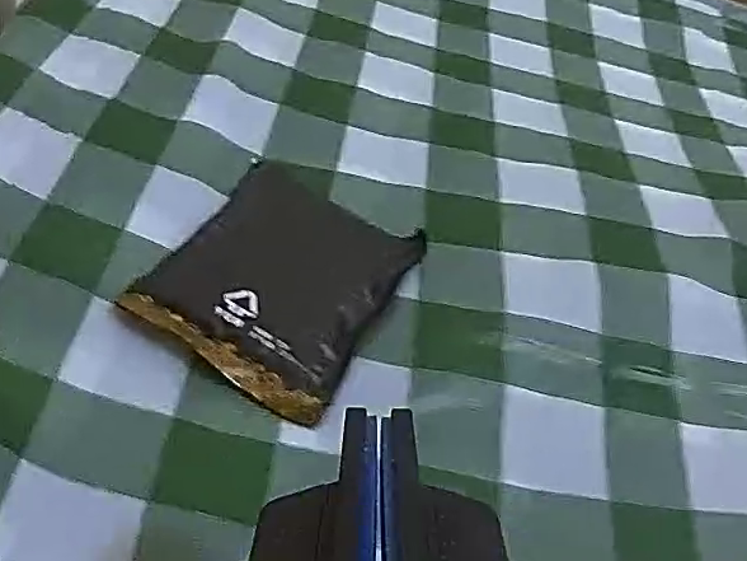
lens-to-tablecloth at (506, 117) distance: 32.9 centimeters
depth to the flat black packet at (272, 289): 22.1 centimeters
the flat black packet at (272, 289) aperture needed: 5.9 centimeters
3D dist the flat black packet at (272, 289) to the tablecloth at (506, 117): 15.1 centimeters
